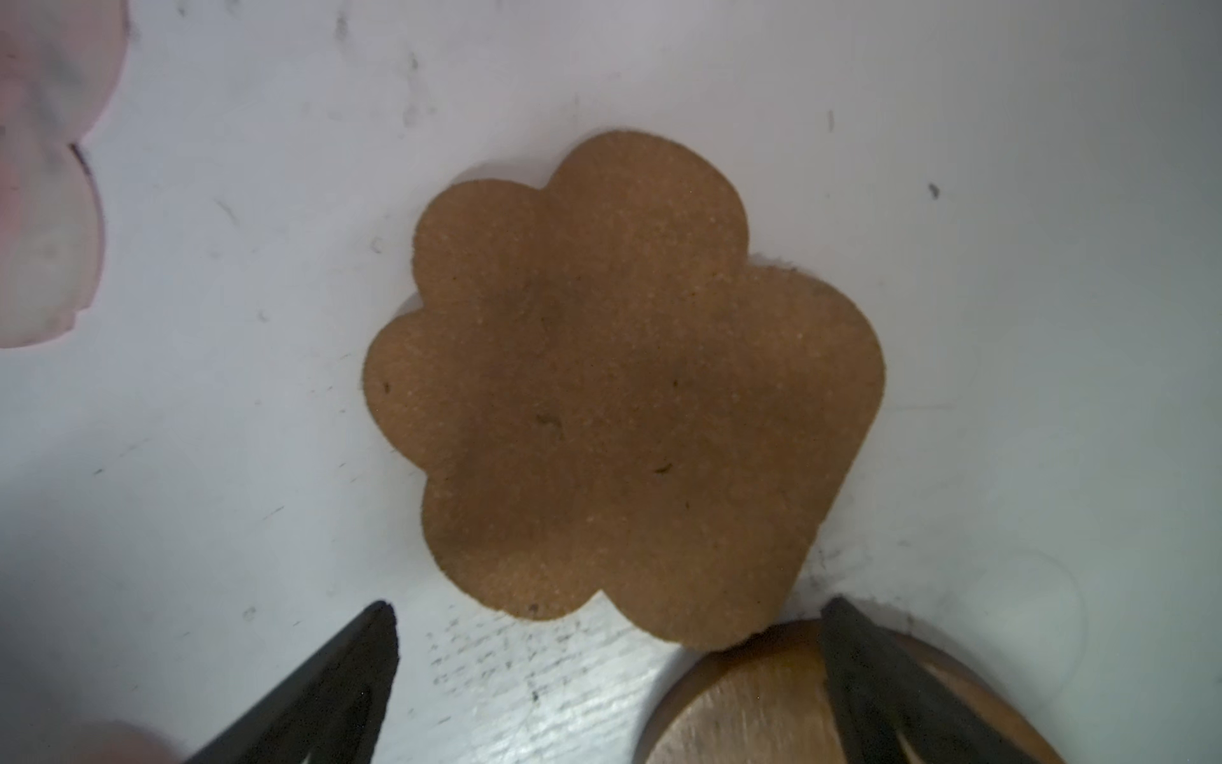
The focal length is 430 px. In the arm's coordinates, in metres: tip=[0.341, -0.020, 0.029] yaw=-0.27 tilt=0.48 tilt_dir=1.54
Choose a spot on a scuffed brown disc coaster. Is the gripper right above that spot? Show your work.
Scuffed brown disc coaster: at (748, 709)
Spot straight below the gripper: (615, 595)
Gap right in the picture ≈ 0.032 m
Gap up in the picture ≈ -0.022 m
Picture right, in the arm's axes = (cos(yaw), sin(yaw)) = (cos(-0.27), sin(-0.27)) = (0.964, -0.267)
Picture up, in the arm's axes = (-sin(yaw), cos(yaw)) = (0.267, 0.964)
Move = gap right × picture right + gap up × picture up = 0.032 × (0.964, -0.267) + (-0.022) × (0.267, 0.964) = (0.025, -0.030) m
Goal = tip + move = (0.341, -0.020) + (0.025, -0.030) = (0.366, -0.050) m
Length of the move = √(0.025² + (-0.030)²) = 0.039 m
Lined up (within 0.02 m)? 0.039 ≥ 0.02, so no
